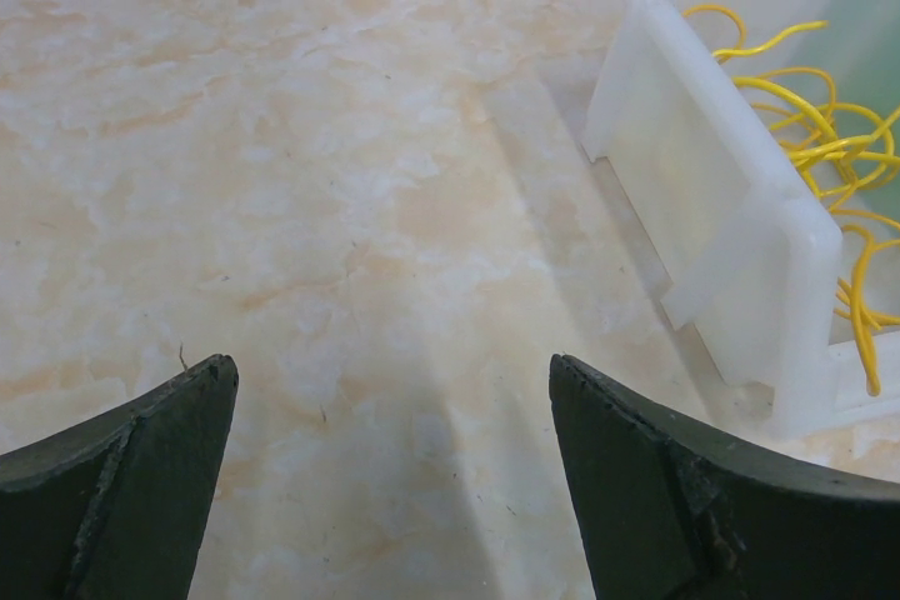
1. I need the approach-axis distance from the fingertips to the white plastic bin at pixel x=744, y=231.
Around 37mm
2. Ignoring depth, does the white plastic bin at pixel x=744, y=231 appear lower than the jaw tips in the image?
No
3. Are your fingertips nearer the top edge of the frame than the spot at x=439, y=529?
Yes
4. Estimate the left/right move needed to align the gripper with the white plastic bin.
Right by 105mm
